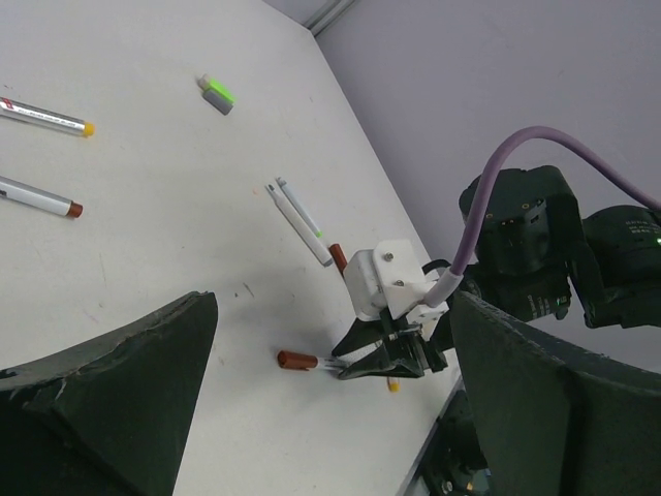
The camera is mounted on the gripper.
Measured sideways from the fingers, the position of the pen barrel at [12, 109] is 20 cm left.
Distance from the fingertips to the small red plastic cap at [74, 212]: 20 cm.
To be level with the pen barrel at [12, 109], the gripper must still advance 14 cm.
